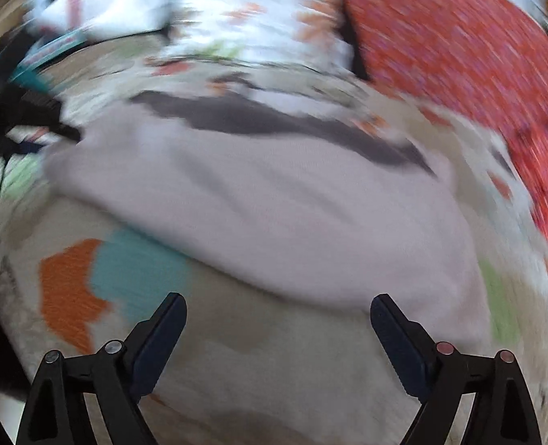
How much more distant than the patterned bedspread at pixel (242, 372) is the pale pinkish-white small garment at pixel (283, 214)?
Answer:
Roughly 0.051 m farther from the camera.
Looking at this photo, what's the depth of the point at (119, 229)?
Answer:
Maybe 0.173 m.
What depth would a depth sensor at the camera report for the point at (153, 199)?
Answer:
That's 0.185 m.
camera to the point at (375, 371) distance pls
Answer:
It's 0.121 m away.
What's the camera's distance to the point at (331, 424)?
Answer:
Close to 0.101 m.
